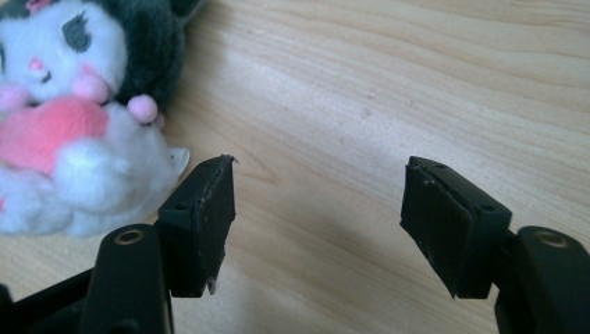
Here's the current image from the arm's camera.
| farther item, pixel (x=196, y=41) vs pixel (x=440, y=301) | pixel (x=196, y=41) |
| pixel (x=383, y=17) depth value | 15.3 cm |
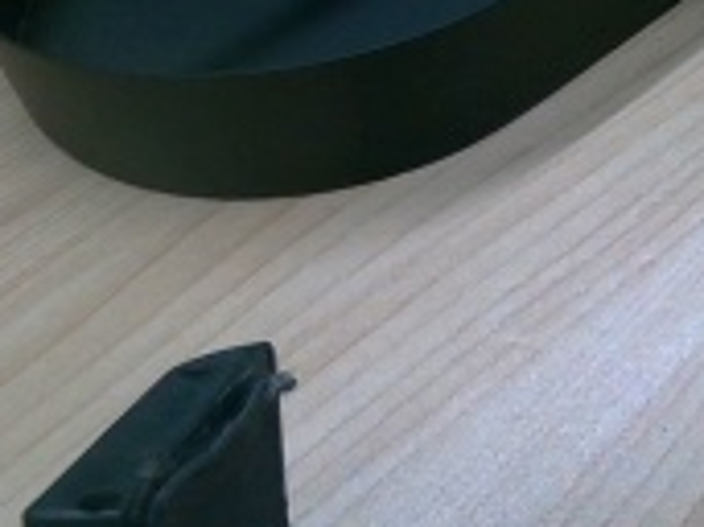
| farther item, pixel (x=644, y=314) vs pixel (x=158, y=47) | pixel (x=158, y=47) |
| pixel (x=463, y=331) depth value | 15.9 cm |
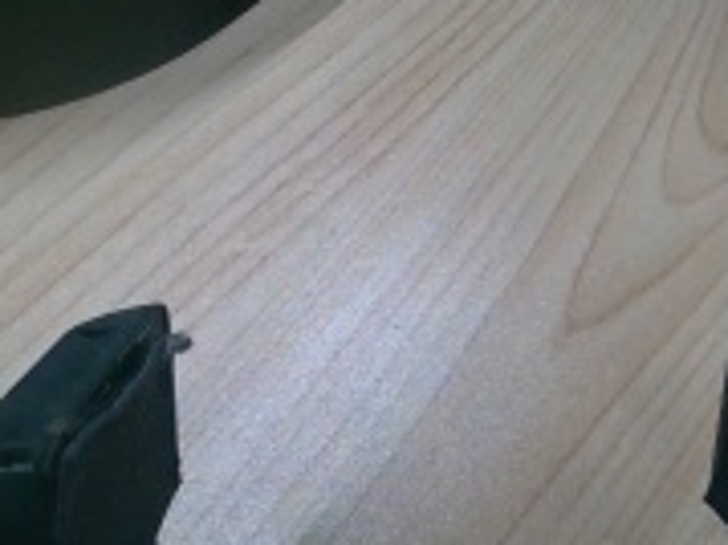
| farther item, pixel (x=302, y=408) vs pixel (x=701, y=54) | pixel (x=701, y=54) |
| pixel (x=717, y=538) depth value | 11.6 cm |
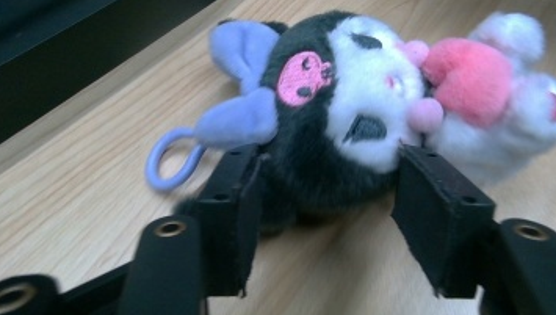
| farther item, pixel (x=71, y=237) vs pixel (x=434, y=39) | pixel (x=434, y=39) |
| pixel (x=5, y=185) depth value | 14.3 cm |
